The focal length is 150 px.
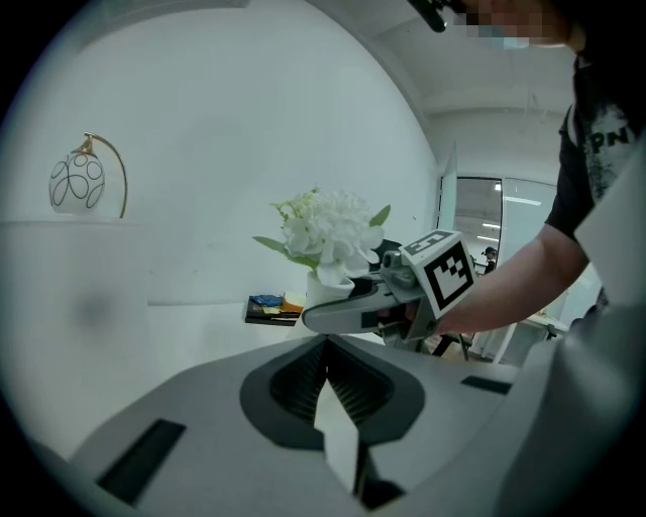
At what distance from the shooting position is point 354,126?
0.620 m

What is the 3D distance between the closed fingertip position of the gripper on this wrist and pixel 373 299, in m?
0.067

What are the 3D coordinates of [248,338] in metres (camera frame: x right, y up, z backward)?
(-0.176, -0.187, -0.311)

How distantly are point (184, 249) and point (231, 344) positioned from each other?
11.23 inches

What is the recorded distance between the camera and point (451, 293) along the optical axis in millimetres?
127

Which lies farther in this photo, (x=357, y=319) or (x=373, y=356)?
(x=357, y=319)

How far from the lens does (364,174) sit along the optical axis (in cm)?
73.3

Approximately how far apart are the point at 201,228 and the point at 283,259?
0.920ft

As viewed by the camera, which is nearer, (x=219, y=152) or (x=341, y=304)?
(x=341, y=304)

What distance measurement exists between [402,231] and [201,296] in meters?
1.324

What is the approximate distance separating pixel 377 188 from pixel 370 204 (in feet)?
0.389

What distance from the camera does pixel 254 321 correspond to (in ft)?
1.221

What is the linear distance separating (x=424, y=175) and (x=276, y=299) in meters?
1.877

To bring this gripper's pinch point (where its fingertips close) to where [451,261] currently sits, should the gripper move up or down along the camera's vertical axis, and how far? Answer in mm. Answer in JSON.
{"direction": "up", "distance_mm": 51}

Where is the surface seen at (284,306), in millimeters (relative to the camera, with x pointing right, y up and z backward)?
(-120, -143, -437)

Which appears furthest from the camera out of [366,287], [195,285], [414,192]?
[414,192]

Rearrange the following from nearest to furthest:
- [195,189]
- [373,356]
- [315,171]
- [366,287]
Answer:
[373,356], [366,287], [195,189], [315,171]

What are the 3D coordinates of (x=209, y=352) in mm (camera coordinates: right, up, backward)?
(-228, -188, -232)

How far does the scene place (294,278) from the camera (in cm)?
58.5

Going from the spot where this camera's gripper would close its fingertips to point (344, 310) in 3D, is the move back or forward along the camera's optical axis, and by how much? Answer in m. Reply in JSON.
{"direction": "forward", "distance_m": 0.036}

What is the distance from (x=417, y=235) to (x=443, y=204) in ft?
3.438

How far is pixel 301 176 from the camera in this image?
512mm

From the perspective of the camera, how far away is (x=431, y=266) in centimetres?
12.8

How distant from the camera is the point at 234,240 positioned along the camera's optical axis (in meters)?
0.420

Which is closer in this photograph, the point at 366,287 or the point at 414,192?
the point at 366,287

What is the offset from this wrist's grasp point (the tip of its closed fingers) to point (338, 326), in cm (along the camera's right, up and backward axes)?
(0.7, -1.5, -3.4)

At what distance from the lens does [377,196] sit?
83.6 cm
